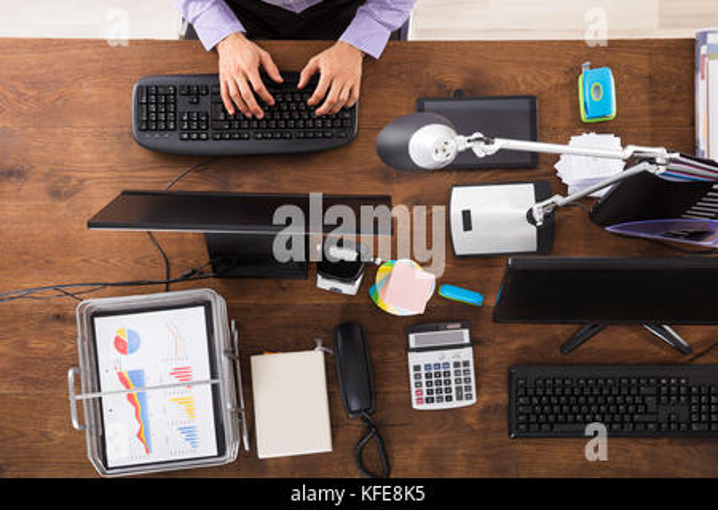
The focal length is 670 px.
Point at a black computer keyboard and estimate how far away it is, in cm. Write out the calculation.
Location: (236, 133)
Opposite edges: (133, 112), (356, 128)
Apparent size = sqrt((356 - 133)^2 + (128 - 112)^2) = 224 px
True size ≈ 45.8 cm
Distance from the camera = focal length * true size / apparent size = 670 * 45.8 / 224 = 137.0 cm
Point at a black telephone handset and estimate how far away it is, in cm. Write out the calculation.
Location: (358, 388)
Opposite edges: (345, 322), (375, 477)
Apparent size = sqrt((375 - 345)^2 + (477 - 322)^2) = 158 px
True size ≈ 31.0 cm
Distance from the camera = focal length * true size / apparent size = 670 * 31.0 / 158 = 131.5 cm
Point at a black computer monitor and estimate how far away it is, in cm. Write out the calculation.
Location: (241, 223)
Opposite edges: (91, 220), (388, 230)
Apparent size = sqrt((388 - 91)^2 + (230 - 220)^2) = 297 px
True size ≈ 52.0 cm
Distance from the camera = focal length * true size / apparent size = 670 * 52.0 / 297 = 117.3 cm
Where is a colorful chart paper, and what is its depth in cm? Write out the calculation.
Location: (149, 370)
Opposite edges: (150, 313), (161, 461)
Apparent size = sqrt((161 - 150)^2 + (461 - 313)^2) = 148 px
True size ≈ 28.0 cm
Distance from the camera = focal length * true size / apparent size = 670 * 28.0 / 148 = 126.8 cm
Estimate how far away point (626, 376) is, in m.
1.346
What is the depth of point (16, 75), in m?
1.377
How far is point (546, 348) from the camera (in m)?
1.372
